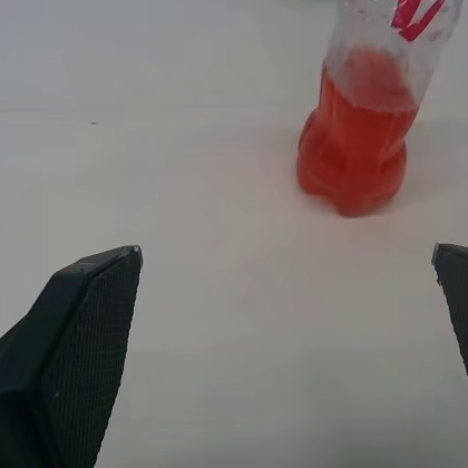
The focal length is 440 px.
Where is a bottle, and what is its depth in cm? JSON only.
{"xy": [400, 1], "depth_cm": 17.8}
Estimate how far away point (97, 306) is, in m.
0.07
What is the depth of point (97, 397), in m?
0.07
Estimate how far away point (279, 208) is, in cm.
25.6
